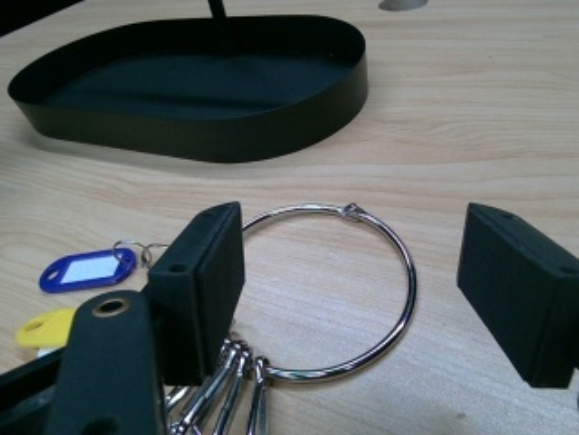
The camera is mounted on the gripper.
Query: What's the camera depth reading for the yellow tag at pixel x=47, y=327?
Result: approx. 166 mm
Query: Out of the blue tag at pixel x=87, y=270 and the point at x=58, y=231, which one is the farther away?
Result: the point at x=58, y=231
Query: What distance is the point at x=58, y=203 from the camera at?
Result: approx. 241 mm
